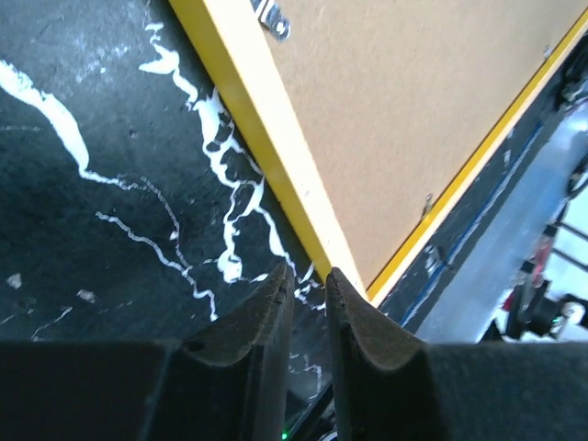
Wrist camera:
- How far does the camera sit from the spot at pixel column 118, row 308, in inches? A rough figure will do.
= 6
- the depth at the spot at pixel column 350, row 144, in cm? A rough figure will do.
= 20
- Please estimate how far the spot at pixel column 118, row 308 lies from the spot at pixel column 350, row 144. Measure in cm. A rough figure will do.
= 13
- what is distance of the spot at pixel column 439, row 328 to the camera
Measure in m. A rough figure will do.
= 0.53
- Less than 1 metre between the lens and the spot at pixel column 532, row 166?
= Yes
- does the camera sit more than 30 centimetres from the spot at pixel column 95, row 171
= No
